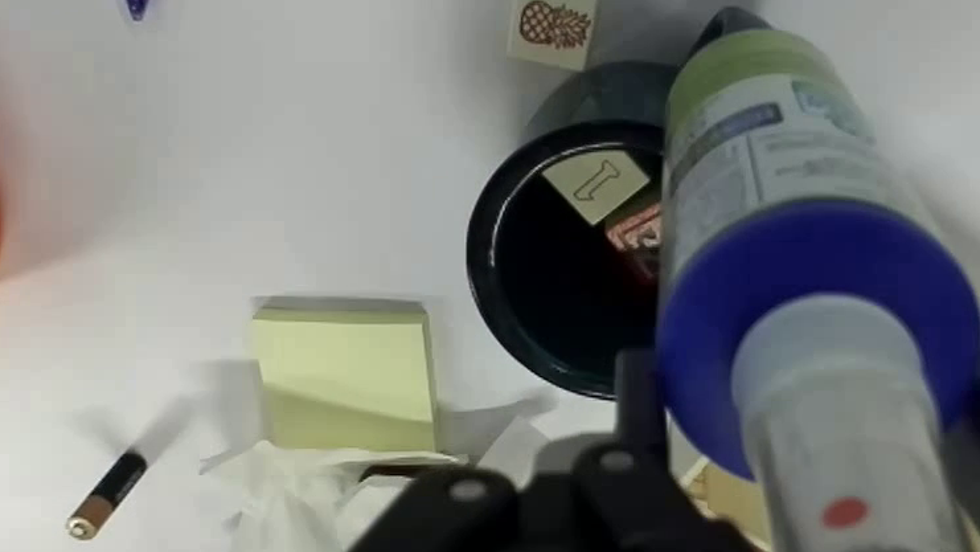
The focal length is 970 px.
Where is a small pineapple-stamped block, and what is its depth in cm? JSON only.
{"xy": [554, 7], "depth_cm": 34.4}
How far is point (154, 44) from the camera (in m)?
0.389
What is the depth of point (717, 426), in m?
0.159
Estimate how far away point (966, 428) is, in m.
0.154
